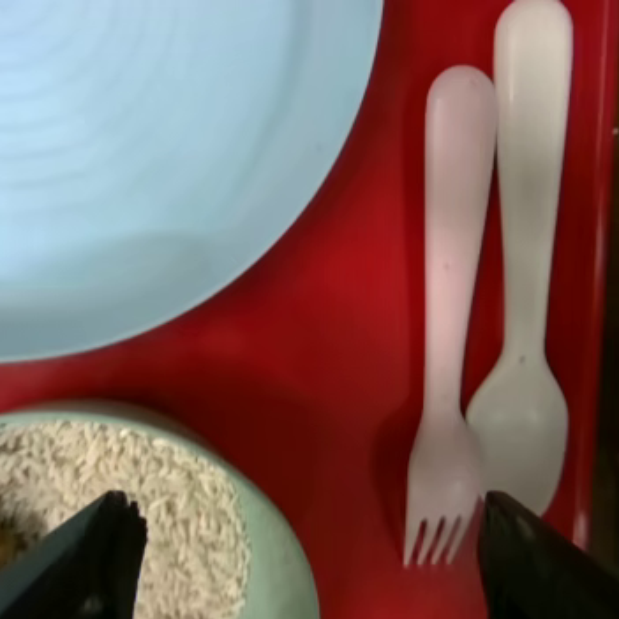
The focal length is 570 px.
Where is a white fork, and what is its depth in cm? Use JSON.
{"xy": [447, 318], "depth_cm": 17.4}
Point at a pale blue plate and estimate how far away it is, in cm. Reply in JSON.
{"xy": [48, 143], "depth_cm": 14.6}
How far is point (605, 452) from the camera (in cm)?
20.6
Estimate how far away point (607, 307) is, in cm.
19.6
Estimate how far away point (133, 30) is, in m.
0.14
